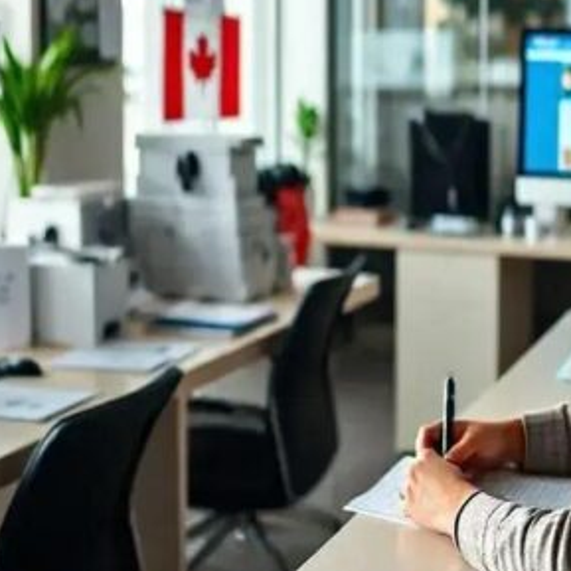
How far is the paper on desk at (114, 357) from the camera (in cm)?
284.8
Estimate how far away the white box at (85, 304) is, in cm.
298.2
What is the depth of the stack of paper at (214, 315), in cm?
327.3
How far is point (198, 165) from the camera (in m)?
3.54
